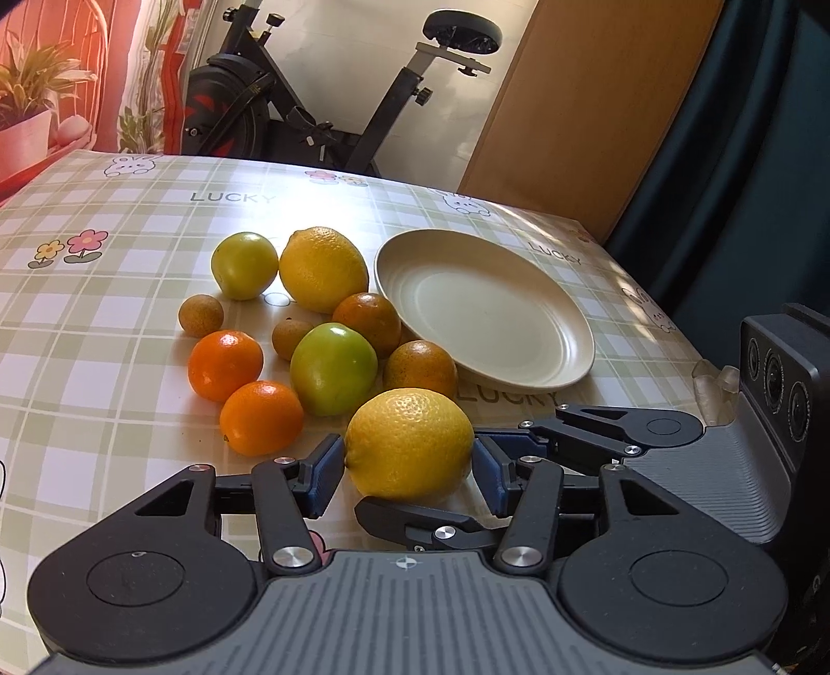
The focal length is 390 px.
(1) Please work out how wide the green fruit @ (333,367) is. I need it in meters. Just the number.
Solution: 0.047
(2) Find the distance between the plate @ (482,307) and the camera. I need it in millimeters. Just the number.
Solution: 330
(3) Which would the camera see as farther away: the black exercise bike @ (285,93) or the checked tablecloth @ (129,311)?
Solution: black exercise bike
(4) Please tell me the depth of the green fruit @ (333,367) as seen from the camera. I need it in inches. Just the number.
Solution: 7.4
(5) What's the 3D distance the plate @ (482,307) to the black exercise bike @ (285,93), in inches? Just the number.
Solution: 39.7
